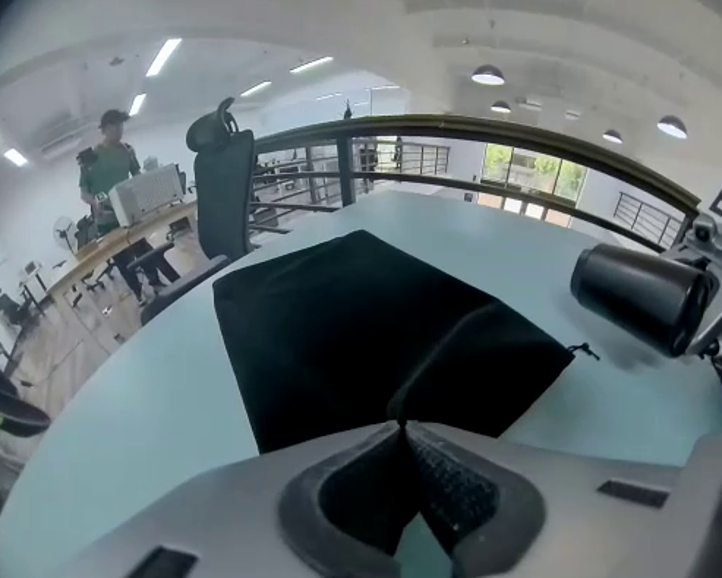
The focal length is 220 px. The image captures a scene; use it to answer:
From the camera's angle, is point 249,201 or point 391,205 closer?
point 391,205

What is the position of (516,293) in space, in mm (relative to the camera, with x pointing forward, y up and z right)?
(234, -1, 191)

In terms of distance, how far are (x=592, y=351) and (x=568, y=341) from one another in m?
0.030

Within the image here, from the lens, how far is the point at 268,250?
1.216 feet

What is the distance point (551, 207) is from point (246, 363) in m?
0.902

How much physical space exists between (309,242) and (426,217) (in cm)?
26.5

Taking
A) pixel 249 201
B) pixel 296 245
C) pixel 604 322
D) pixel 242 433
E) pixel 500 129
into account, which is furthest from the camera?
pixel 249 201

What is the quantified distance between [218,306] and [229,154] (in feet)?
2.577

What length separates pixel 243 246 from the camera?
2.723 feet

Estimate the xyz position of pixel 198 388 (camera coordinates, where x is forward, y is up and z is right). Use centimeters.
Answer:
(16.2, -8.0, -14.3)

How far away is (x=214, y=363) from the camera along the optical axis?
0.183 m

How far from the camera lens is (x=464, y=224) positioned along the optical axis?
441 millimetres

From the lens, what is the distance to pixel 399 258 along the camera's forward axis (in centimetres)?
30.5

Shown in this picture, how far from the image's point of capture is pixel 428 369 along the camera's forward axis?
0.479 feet

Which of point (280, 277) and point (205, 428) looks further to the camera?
point (280, 277)

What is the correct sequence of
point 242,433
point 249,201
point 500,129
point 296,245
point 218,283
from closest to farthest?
point 242,433 → point 218,283 → point 296,245 → point 500,129 → point 249,201

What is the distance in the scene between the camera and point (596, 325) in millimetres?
173

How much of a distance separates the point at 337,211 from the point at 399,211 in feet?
0.485

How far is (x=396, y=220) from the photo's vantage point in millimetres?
463

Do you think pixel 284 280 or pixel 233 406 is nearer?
pixel 233 406

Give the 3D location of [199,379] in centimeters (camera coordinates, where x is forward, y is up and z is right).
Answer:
(16.9, -7.5, -14.6)

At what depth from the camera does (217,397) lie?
0.507 ft

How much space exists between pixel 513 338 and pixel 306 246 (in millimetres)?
325
